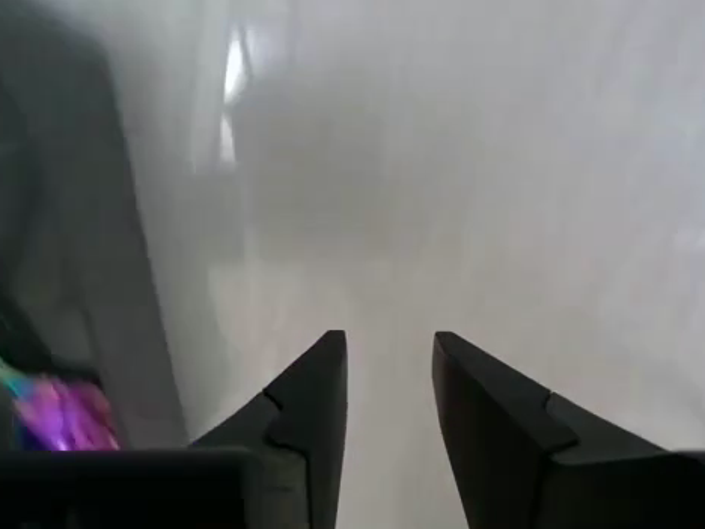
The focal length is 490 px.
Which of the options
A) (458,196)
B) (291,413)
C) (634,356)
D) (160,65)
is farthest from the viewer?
(634,356)

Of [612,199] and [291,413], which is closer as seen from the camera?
[291,413]

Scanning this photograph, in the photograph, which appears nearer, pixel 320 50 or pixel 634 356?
pixel 320 50

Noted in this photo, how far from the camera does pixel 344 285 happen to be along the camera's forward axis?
183 millimetres

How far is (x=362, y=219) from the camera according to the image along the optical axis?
0.177 meters

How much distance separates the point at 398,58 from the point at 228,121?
0.201 ft

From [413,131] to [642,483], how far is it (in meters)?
0.145

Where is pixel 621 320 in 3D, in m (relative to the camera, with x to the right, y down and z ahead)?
(0.109, 0.023, 0.198)

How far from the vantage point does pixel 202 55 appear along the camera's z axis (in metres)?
0.158

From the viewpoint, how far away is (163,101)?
0.526 ft

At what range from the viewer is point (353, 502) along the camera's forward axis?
8.17 inches

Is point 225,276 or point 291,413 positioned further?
point 225,276

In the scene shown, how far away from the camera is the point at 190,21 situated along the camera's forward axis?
15.5 cm

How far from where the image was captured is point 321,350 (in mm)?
94

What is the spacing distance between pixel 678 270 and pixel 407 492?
14.4 cm

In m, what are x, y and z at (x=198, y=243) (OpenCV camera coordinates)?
(-0.055, -0.008, 0.173)

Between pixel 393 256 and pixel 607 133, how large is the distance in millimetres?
90

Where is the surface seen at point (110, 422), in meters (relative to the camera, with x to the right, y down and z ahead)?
(-0.094, 0.062, 0.187)

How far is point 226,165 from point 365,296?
2.71 inches

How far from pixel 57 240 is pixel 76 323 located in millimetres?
31

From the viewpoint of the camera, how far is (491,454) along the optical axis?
74 millimetres

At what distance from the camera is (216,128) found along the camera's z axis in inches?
6.47

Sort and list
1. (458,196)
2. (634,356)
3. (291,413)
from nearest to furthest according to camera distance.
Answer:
(291,413), (458,196), (634,356)
